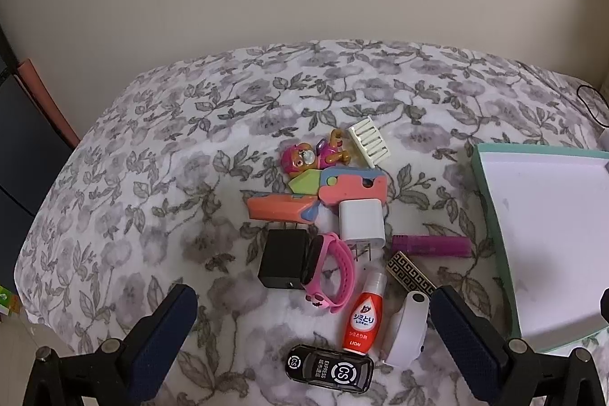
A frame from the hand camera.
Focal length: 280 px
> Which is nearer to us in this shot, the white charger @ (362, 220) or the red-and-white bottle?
The red-and-white bottle
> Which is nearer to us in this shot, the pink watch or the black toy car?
The black toy car
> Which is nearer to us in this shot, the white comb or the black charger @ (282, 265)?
The black charger
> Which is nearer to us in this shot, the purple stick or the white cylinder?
The white cylinder
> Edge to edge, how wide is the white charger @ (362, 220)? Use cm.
Approx. 4.2 centimeters
